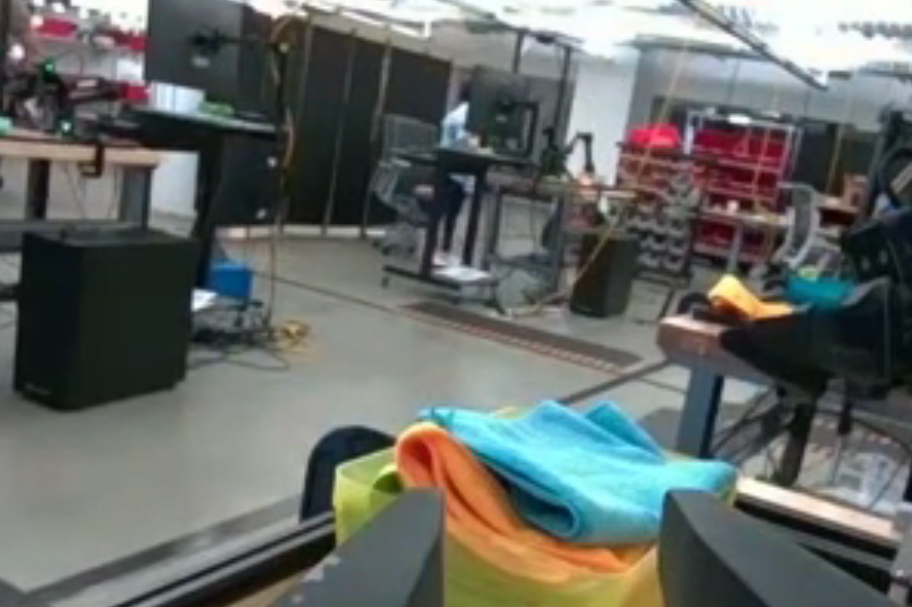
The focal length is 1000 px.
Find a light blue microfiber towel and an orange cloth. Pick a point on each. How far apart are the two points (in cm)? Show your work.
Light blue microfiber towel: at (599, 500), depth ≈ 57.1 cm
Orange cloth: at (442, 466), depth ≈ 57.0 cm
Offset across the image ≈ 9.2 cm
Depth offset = 57.1 − 57.0 = 0.1 cm
Distance = √(offset across the image² + depth offset²) = √(9.2² + 0.1²) = 9.2 cm
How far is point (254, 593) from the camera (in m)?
0.575
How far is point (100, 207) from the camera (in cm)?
409.7
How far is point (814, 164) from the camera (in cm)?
528.7
